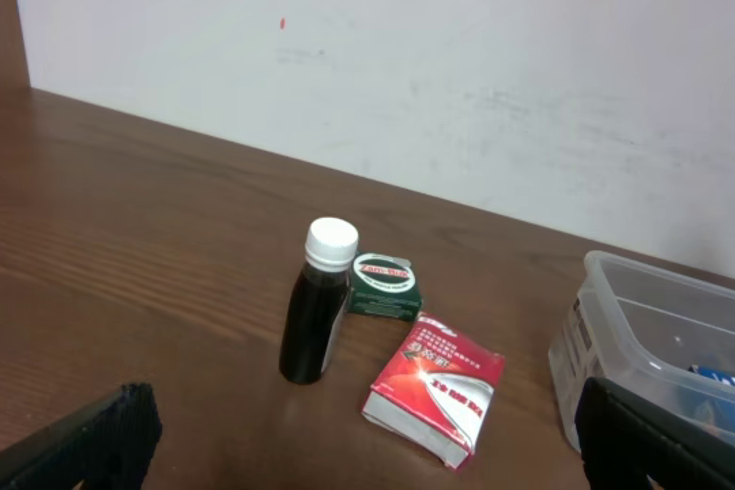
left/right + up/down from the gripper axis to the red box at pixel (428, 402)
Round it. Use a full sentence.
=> The sideways and vertical offset from the gripper's axis to the red box at pixel (428, 402) is 4 centimetres right and 13 centimetres down.
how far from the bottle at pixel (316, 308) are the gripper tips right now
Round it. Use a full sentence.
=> The Euclidean distance from the gripper fingertips to the bottle at pixel (316, 308) is 17 centimetres.
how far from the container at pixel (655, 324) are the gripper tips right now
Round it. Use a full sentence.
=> The Euclidean distance from the gripper fingertips to the container at pixel (655, 324) is 32 centimetres.
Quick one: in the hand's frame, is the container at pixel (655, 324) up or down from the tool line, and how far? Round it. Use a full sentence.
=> The up/down offset of the container at pixel (655, 324) from the tool axis, in the tool frame, is 12 centimetres down.
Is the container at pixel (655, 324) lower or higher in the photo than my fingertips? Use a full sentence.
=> The container at pixel (655, 324) is higher in the photo.
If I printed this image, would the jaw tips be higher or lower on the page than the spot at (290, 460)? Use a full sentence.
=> In the image, the jaw tips appear higher than the spot at (290, 460).
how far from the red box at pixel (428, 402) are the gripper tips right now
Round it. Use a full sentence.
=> The Euclidean distance from the gripper fingertips to the red box at pixel (428, 402) is 19 centimetres.
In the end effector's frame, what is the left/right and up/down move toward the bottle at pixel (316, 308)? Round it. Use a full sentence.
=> In the end effector's frame, pointing the fingers straight at the bottle at pixel (316, 308) calls for a shift of 2 centimetres left and 8 centimetres down.
